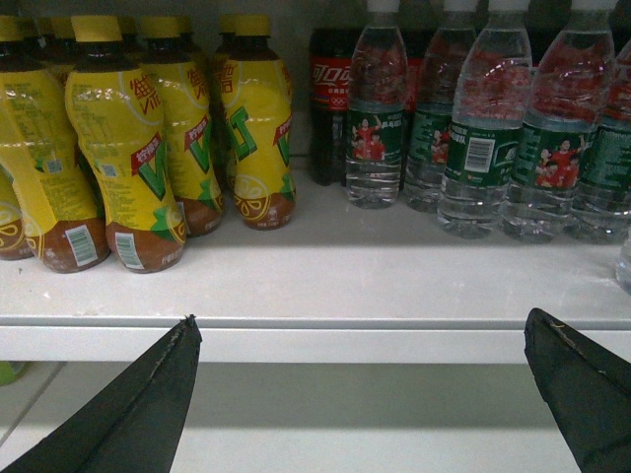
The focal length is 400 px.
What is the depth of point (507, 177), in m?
0.388
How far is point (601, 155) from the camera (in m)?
0.369
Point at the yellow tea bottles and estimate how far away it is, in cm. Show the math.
Location: (129, 159)
Endpoints: (83, 154), (164, 129)
Apparent size = sqrt((164 - 83)^2 + (154 - 129)^2) = 85 px
Real size ≈ 6.4 cm
Distance from the camera = focal length * real size / apparent size = 400 * 6.4 / 85 = 30.1 cm
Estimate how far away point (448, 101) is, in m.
0.403
